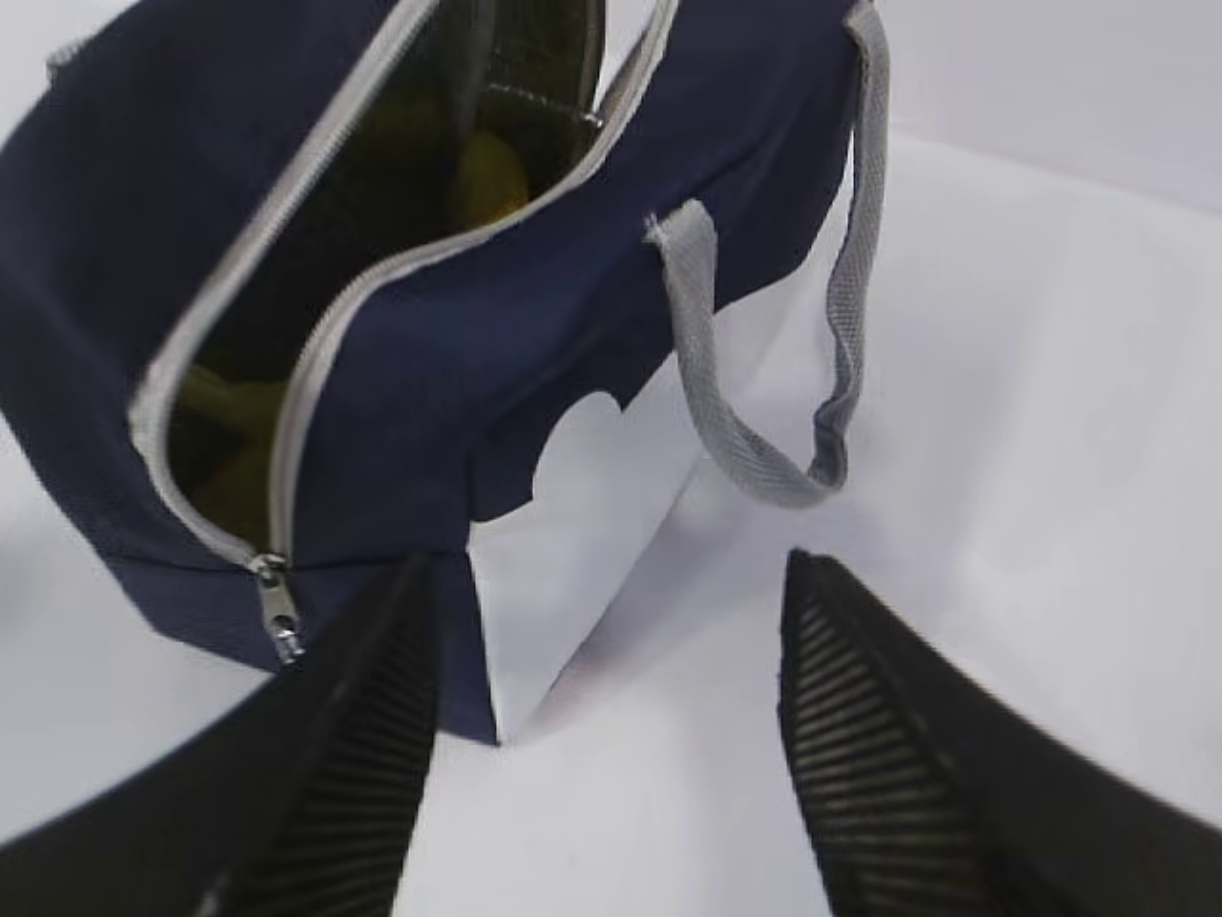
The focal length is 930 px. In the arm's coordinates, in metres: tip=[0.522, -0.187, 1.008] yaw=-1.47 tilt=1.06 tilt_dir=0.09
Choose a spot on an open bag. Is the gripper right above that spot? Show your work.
Open bag: pixel (497, 362)
Where the gripper would land: below the picture
Gap right in the picture: about -0.022 m
Gap up in the picture: about 0.090 m
Picture right, in the arm's axes = (cos(yaw), sin(yaw)) = (cos(-1.47), sin(-1.47)) = (0.101, -0.995)
Picture up, in the arm's axes = (-sin(yaw), cos(yaw)) = (0.995, 0.101)
Move = gap right * picture right + gap up * picture up = -0.022 * (0.101, -0.995) + 0.090 * (0.995, 0.101) = (0.087, 0.031) m
Target = tip + move = (0.522, -0.187) + (0.087, 0.031) = (0.609, -0.156) m
Distance to move = sqrt(0.087^2 + 0.031^2) = 0.092 m
Lined up (within 0.02 m)? 0.092 >= 0.02, so no
